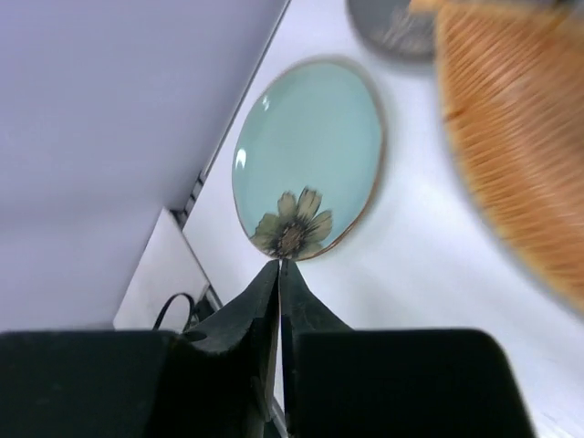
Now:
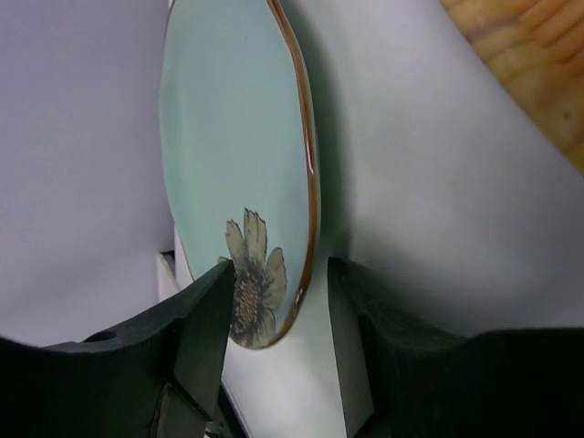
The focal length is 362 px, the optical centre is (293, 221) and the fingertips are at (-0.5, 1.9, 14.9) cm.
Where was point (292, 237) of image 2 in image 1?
[344, 207]
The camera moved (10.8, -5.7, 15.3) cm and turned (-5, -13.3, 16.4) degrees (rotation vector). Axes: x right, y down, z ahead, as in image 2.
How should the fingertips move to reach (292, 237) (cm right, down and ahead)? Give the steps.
In image 1: (344, 207)
Lens distortion: small
With the camera's turn undone = (344, 207) rotated by (5, 13.3, -16.4) degrees = (423, 146)
Parallax in x = 423 - 292 = 131 px
Pixels from centre = 423 - 293 = 130 px
Depth = (focal length * move right - pixels from centre * move ahead) / parallax = (362 * 10.8 - 130 * 15.3) / 131 = (3909.6 - 1989) / 131 = 1920.6 / 131 = 14.7 cm
Right of the camera = (x - centre x) * depth / focal length = (292 - 293) * 14.7 / 362 = 0.0 cm
Down from the camera = (y - centre y) * depth / focal length = (237 - 221) * 14.7 / 362 = 0.6 cm
From the fingertips = (right, down, depth) - fingertips = (0.0, 0.6, 14.7) - (-0.5, 1.9, 14.9) = (0.5, -1.3, -0.2) cm
Between the fingers? maybe
